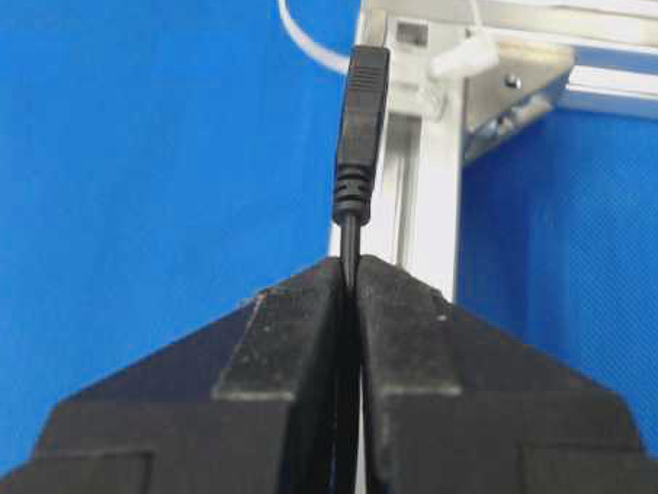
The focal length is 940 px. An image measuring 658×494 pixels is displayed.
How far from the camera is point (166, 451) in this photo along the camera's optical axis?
3.29 inches

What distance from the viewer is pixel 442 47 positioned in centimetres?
22.2

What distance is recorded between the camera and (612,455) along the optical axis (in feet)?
0.266

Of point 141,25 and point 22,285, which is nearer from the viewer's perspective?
point 22,285

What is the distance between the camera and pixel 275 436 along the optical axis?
88mm

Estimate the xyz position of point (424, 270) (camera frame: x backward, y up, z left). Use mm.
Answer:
(-202, -5, -21)

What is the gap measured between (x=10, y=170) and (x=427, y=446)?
18.1cm

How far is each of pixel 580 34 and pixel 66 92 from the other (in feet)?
0.435

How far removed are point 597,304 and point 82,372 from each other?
121 mm

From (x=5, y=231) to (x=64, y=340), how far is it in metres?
0.033

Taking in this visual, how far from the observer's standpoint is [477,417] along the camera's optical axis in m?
0.089

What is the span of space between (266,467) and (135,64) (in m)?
0.192

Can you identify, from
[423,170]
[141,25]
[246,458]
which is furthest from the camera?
[141,25]

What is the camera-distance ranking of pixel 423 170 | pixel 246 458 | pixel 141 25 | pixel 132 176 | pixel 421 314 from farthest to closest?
pixel 141 25, pixel 132 176, pixel 423 170, pixel 421 314, pixel 246 458

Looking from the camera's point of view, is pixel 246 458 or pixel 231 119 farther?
pixel 231 119

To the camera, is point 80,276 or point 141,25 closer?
point 80,276

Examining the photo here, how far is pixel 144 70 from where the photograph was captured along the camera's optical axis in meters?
0.255

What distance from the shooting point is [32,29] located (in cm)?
26.1

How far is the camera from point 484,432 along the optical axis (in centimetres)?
8.6

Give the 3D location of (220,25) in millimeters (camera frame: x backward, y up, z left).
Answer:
(-263, 62, 30)

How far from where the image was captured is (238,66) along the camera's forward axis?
0.256 meters

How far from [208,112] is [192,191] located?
0.024 metres

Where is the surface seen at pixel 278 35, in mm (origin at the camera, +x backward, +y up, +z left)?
(-262, 59, 14)
